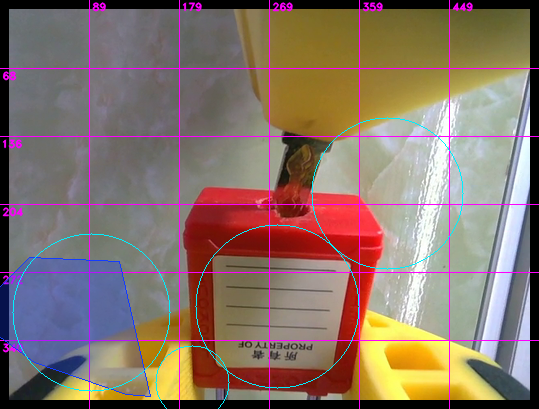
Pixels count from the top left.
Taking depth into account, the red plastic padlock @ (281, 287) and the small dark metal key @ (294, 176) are 0.022 meters apart.
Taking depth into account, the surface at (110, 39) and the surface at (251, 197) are 0.201 meters apart.
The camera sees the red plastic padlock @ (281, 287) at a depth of 0.063 meters.
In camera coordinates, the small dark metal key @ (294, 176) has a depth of 0.063 meters.
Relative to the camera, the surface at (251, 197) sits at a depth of 0.070 meters.
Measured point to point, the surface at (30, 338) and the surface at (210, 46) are 0.219 meters apart.
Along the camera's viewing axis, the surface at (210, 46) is 0.200 meters out.
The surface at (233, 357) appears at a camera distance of 0.070 meters.
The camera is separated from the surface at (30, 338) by 0.204 meters.
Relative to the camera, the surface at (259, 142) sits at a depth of 0.194 meters.
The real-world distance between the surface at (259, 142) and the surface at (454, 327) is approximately 0.154 meters.
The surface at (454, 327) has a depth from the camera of 0.178 meters.
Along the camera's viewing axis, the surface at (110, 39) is 0.208 meters out.
